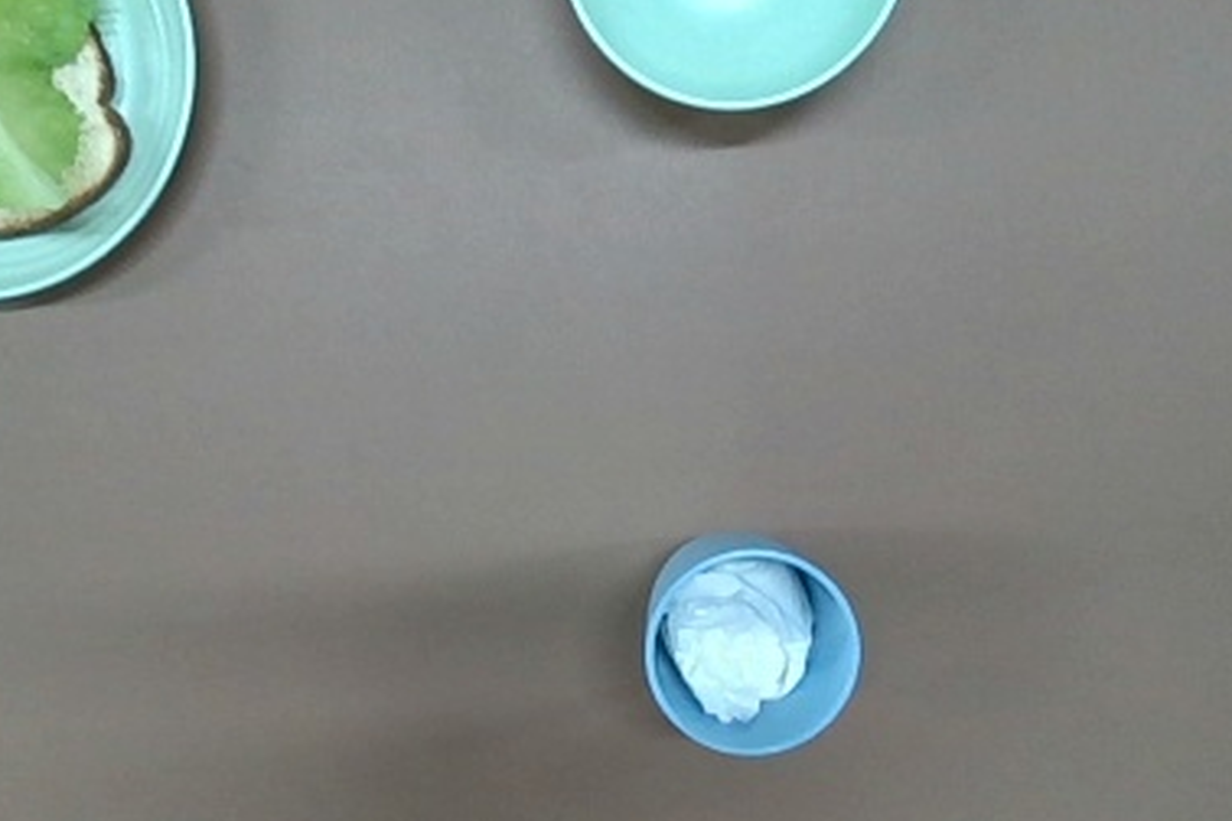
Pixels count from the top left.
The estimated width of the grey-blue cup seen at column 790, row 721 is 8.6 cm.
In this image, the depth of the grey-blue cup seen at column 790, row 721 is roughly 49.1 cm.
